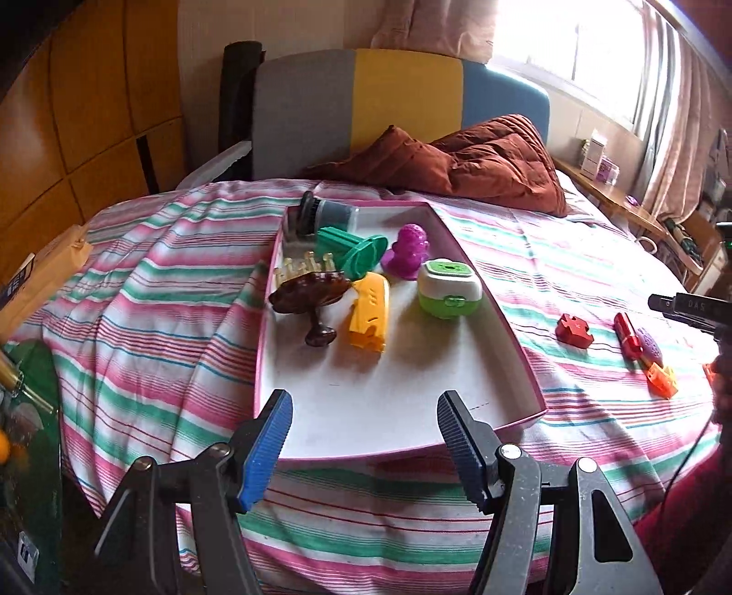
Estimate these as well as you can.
The dark jar at (326,214) is at a depth of 11 in.
The yellow toy at (369,316) and the purple toy at (409,250) sit about 4 in from each other.
The pink-rimmed white tray at (498,316) is at a depth of 8 in.
The range from the camera to the purple toy at (409,250) is 10 in.
The yellow toy at (369,316) lies at roughly 8 in from the camera.
The estimated depth of the brown stand at (315,302) from the camera is 8 in.
The image puts pixel (473,208) at a depth of 16 in.
Relative to pixel (403,548), pixel (494,345) is further back by 4 in.
